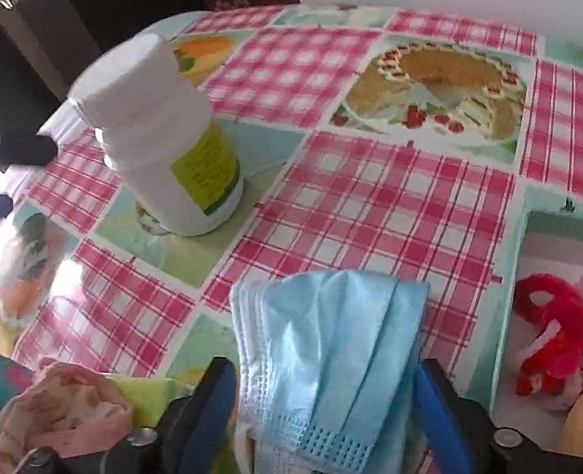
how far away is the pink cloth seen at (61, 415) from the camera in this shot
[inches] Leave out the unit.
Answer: 4.2
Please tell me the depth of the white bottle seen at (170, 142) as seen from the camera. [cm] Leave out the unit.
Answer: 15.4
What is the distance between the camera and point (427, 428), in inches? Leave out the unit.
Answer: 3.8
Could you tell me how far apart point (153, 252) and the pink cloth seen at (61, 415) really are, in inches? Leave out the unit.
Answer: 4.6
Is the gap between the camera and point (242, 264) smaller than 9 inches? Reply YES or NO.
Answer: YES
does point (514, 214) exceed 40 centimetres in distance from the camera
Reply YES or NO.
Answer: NO
